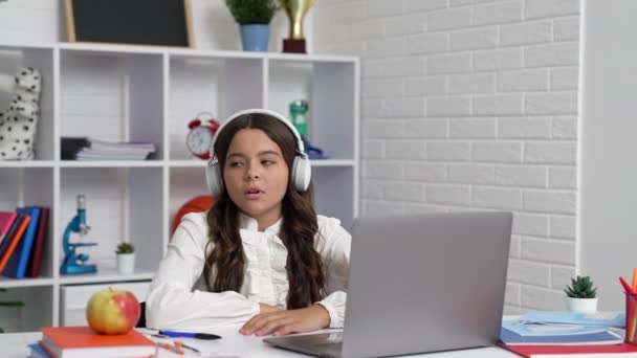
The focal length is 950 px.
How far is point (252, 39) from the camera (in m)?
4.066
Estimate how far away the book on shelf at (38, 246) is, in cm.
361.9
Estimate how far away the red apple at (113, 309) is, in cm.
160.6
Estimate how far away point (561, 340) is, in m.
1.826
